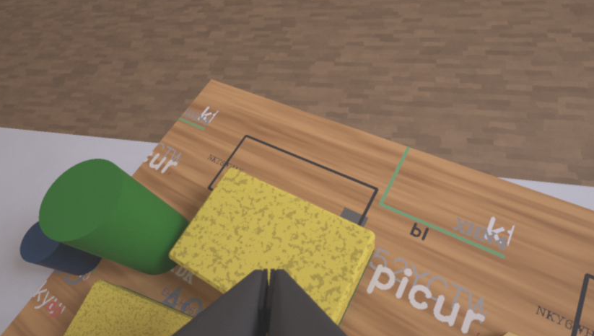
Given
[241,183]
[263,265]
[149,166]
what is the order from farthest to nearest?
[149,166] > [241,183] > [263,265]

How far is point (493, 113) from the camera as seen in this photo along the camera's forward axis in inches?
43.00

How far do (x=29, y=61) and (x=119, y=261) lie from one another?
211.8 cm

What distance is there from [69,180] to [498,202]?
0.244 m

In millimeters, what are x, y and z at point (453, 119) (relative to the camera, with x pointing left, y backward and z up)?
(-518, -1106, 158)

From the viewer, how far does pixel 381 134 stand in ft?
3.705

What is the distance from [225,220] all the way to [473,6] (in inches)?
59.82

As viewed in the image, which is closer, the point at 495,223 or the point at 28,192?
the point at 495,223

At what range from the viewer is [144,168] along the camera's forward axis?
268mm

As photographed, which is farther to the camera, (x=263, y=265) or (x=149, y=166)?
(x=149, y=166)

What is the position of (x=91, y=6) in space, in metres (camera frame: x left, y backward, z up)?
(1.166, -1.900, 0.916)

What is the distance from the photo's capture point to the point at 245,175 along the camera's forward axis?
0.694ft

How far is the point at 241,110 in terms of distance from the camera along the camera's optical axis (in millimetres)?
279

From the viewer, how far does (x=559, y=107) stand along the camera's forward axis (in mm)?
1057

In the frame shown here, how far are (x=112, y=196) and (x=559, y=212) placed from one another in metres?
0.244

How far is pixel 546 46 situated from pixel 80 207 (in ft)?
4.850

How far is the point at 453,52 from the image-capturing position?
1.247m

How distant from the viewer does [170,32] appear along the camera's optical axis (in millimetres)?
1639

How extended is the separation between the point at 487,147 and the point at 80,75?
5.802 ft

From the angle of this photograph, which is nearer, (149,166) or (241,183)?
(241,183)

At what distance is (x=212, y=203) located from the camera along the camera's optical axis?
206 millimetres

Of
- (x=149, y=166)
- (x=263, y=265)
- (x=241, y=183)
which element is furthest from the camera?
(x=149, y=166)

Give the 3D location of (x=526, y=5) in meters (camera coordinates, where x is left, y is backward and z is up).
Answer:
(-0.881, -1.290, 0.623)
